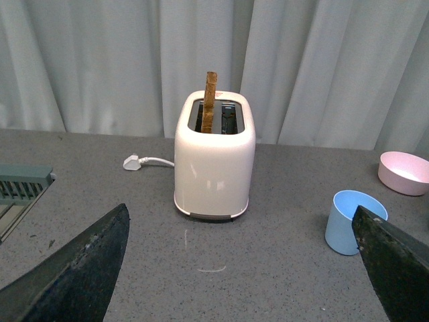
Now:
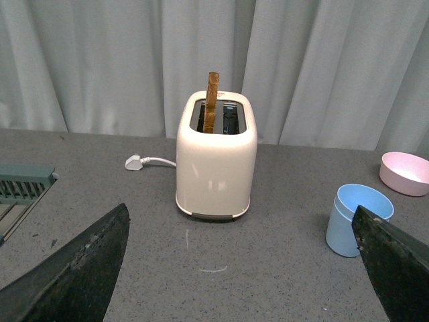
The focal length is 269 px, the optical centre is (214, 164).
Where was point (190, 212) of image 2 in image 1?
[188, 213]
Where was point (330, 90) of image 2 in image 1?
[329, 90]
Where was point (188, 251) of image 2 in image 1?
[186, 252]
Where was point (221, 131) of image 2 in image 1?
[219, 131]
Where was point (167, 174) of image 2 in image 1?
[166, 174]
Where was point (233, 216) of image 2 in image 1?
[231, 216]
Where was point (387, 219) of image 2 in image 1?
[386, 220]
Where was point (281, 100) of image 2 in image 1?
[279, 99]
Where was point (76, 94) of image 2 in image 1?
[74, 94]
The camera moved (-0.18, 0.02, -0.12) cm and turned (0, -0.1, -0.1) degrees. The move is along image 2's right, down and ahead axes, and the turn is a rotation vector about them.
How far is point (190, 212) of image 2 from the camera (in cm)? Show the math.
Match in image 1: (188, 213)
Lens distortion: small
Corrected for the turn = (188, 213) rotated by (0, 0.1, 0.1) degrees = (188, 213)
Shift in x = 188 - 190 = -2 px, too small to triangulate
Depth by eye: about 46.2 cm
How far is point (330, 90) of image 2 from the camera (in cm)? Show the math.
Match in image 1: (329, 90)
Lens distortion: small
Corrected for the turn = (329, 90) rotated by (0, 0.1, 0.1) degrees = (330, 90)
Shift in x = 330 - 330 = 0 px, too small to triangulate
Depth by eye: about 63.4 cm
